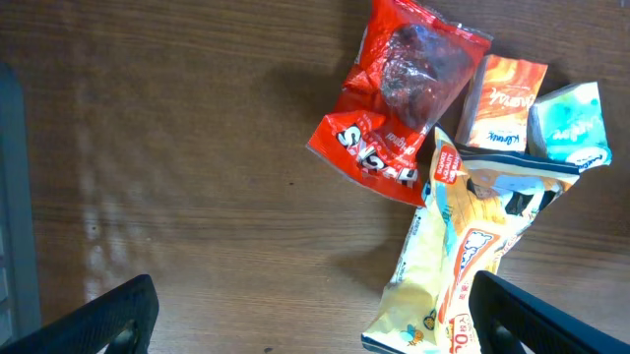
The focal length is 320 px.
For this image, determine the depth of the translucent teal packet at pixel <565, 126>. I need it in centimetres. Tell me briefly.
The translucent teal packet at pixel <565, 126> lies at roughly 26.7 cm from the camera.

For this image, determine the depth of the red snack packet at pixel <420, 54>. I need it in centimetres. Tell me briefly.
The red snack packet at pixel <420, 54> lies at roughly 24.1 cm from the camera.

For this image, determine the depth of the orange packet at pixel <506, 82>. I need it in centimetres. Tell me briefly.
The orange packet at pixel <506, 82> lies at roughly 25.3 cm from the camera.

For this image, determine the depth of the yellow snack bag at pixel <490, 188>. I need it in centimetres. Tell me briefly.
The yellow snack bag at pixel <490, 188> lies at roughly 24.1 cm from the camera.

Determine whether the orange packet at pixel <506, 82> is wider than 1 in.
yes

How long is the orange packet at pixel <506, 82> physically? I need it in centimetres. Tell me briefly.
The overall length of the orange packet at pixel <506, 82> works out to 7.2 cm.

